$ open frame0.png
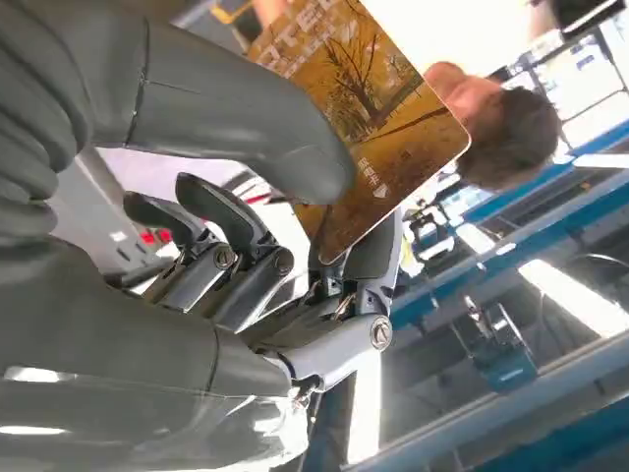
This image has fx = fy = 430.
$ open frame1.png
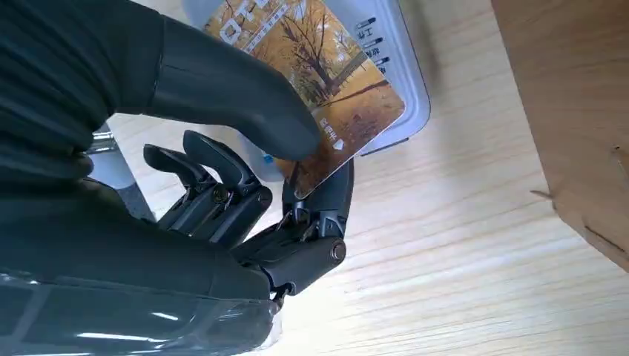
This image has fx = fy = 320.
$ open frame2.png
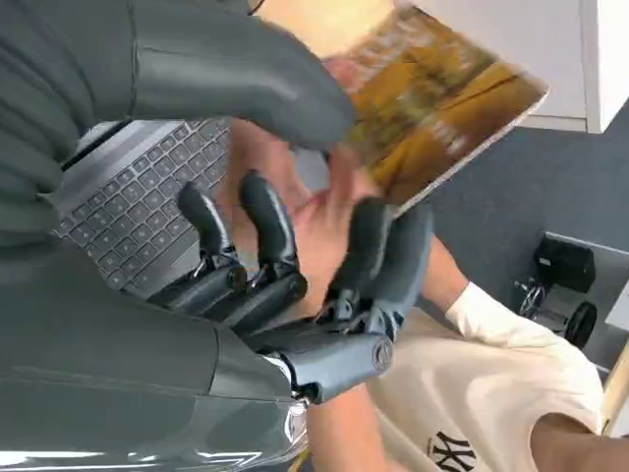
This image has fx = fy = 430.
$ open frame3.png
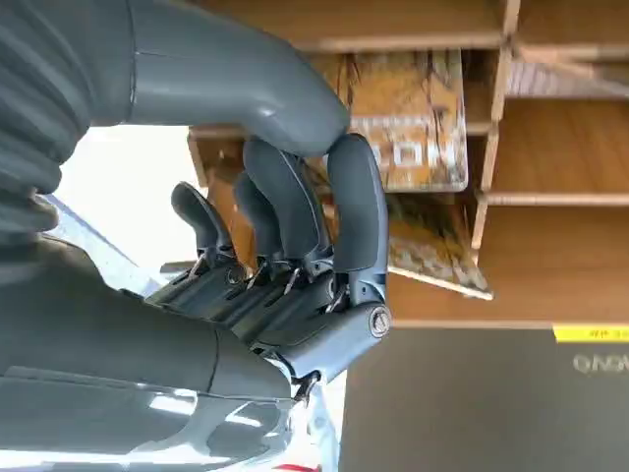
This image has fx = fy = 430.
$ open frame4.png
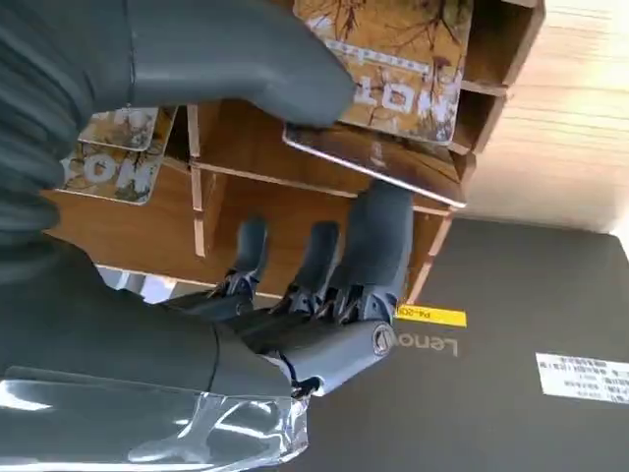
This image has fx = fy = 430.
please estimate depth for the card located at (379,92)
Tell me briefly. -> Maybe 0.13 m.
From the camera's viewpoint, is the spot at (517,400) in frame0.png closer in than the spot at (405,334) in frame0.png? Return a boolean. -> True
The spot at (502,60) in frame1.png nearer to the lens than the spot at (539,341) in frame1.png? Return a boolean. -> True
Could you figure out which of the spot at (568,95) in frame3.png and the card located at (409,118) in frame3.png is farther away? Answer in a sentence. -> It would be the spot at (568,95) in frame3.png.
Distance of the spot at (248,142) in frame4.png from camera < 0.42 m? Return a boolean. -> True
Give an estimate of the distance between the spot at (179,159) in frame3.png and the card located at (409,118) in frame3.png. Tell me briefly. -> Around 0.22 m.
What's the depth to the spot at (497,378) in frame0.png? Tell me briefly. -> About 1.41 m.
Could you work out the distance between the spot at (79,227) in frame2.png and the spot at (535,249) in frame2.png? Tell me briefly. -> Around 3.04 m.
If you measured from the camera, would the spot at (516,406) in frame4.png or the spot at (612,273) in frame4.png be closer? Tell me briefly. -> Looks like the spot at (516,406) in frame4.png.
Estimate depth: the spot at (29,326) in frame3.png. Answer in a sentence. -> The depth is 0.07 m.
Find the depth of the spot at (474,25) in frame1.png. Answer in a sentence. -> It's 0.15 m away.
